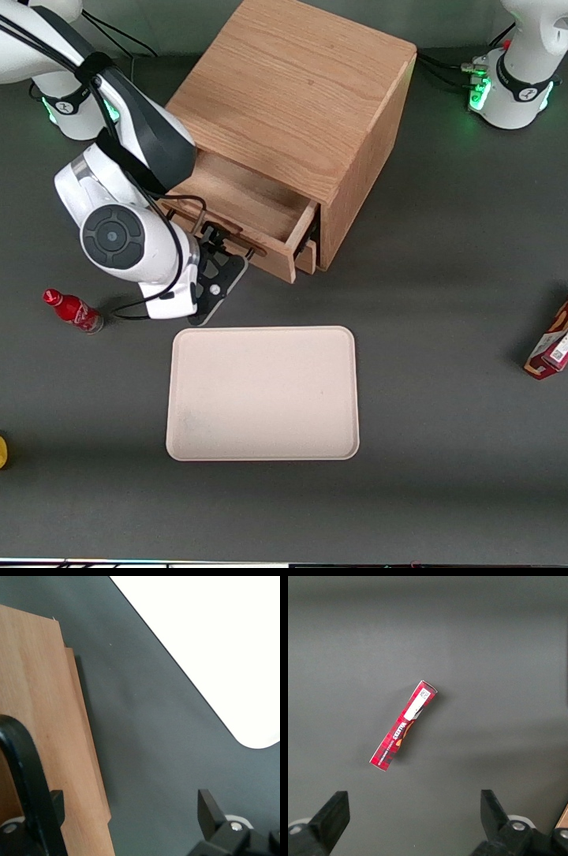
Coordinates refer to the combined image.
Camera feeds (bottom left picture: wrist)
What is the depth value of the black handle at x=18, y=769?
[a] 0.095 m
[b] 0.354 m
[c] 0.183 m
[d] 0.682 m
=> a
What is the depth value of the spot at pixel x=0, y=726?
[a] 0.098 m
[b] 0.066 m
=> a
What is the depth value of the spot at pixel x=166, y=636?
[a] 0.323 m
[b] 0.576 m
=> a
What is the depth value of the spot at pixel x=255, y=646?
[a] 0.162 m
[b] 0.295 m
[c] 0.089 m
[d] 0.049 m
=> b
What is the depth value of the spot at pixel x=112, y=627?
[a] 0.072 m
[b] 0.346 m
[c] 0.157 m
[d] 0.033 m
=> b
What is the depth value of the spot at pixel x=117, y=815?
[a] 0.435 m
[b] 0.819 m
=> a
